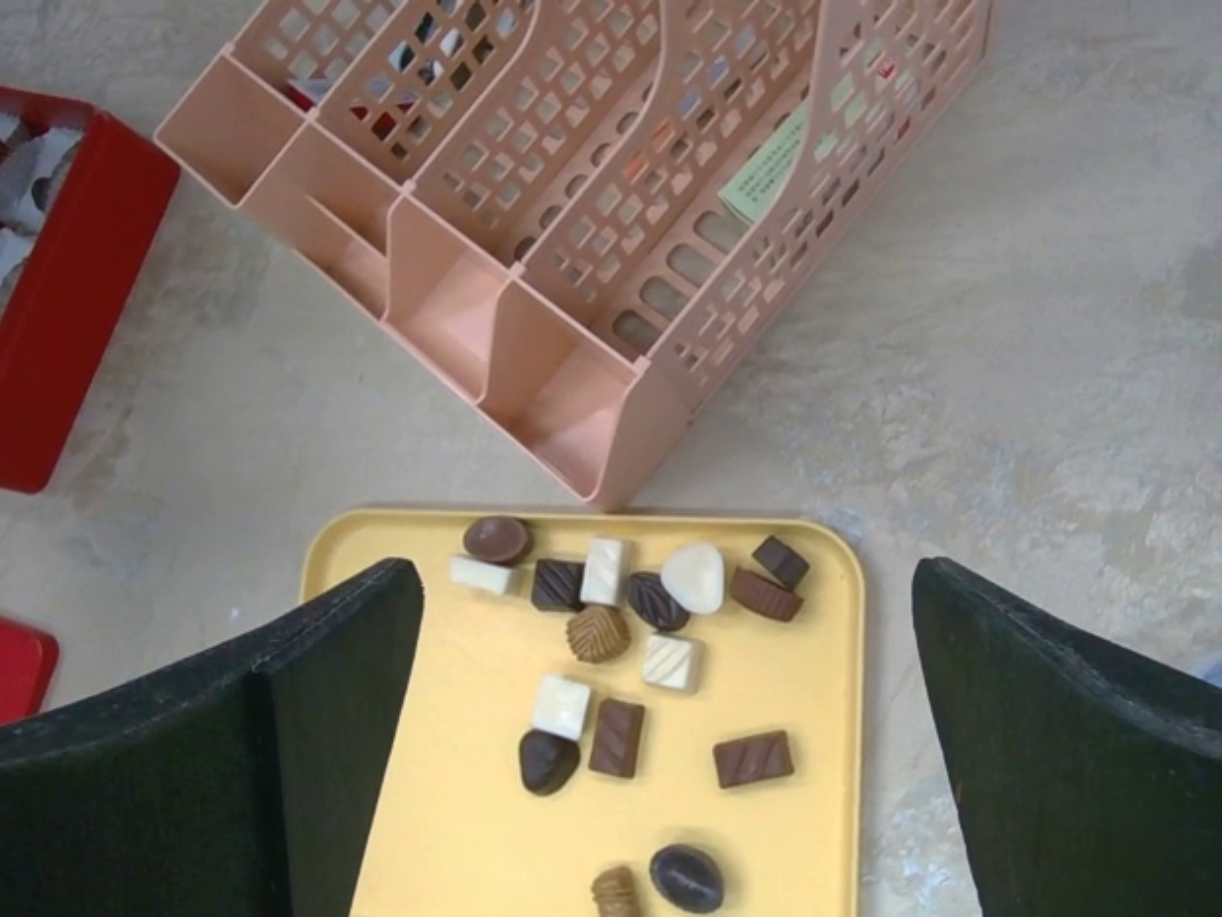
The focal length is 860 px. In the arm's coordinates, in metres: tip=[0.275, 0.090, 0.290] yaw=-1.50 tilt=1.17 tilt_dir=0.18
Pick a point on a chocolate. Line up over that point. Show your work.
Chocolate: pixel (752, 758)
Where the gripper would land: (816, 660)
Offset right in the image ≈ -0.031 m
Offset up in the image ≈ -0.045 m
Image right, in the arm's axes = (cos(yaw), sin(yaw)) = (cos(-1.50), sin(-1.50)) = (0.071, -0.997)
Image up, in the arm's axes = (-sin(yaw), cos(yaw)) = (0.997, 0.071)
Move = offset right × image right + offset up × image up = -0.031 × (0.071, -0.997) + (-0.045) × (0.997, 0.071) = (-0.047, 0.028) m
Target = tip + move = (0.275, 0.090) + (-0.047, 0.028) = (0.228, 0.118) m
Length of the move = √((-0.047)² + 0.028²) = 0.055 m
Lined up already (within 0.02 m)? 0.055 ≥ 0.02, so no
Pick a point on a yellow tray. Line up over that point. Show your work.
Yellow tray: pixel (487, 860)
Where the gripper would land: (816, 660)
Offset right in the image ≈ -0.170 m
Offset up in the image ≈ -0.097 m
Image right, in the arm's axes = (cos(yaw), sin(yaw)) = (cos(-1.50), sin(-1.50)) = (0.071, -0.997)
Image up, in the arm's axes = (-sin(yaw), cos(yaw)) = (0.997, 0.071)
Move = offset right × image right + offset up × image up = -0.170 × (0.071, -0.997) + (-0.097) × (0.997, 0.071) = (-0.109, 0.163) m
Target = tip + move = (0.275, 0.090) + (-0.109, 0.163) = (0.166, 0.253) m
Length of the move = √((-0.109)² + 0.163²) = 0.196 m
Lined up already (within 0.02 m)? 0.196 ≥ 0.02, so no
